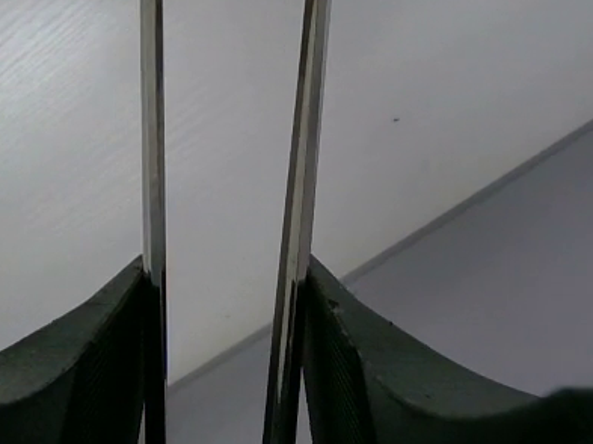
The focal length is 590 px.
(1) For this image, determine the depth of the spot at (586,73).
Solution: 0.368 metres
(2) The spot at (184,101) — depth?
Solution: 0.302 metres
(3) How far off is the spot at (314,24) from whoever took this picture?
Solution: 0.299 metres
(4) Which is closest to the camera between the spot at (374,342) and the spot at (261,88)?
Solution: the spot at (374,342)
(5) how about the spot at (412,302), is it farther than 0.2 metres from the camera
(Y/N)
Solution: Y
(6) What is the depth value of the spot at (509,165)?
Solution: 0.393 metres
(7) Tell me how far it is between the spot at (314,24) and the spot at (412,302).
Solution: 0.203 metres
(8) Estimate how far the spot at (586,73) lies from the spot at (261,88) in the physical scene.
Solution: 0.202 metres
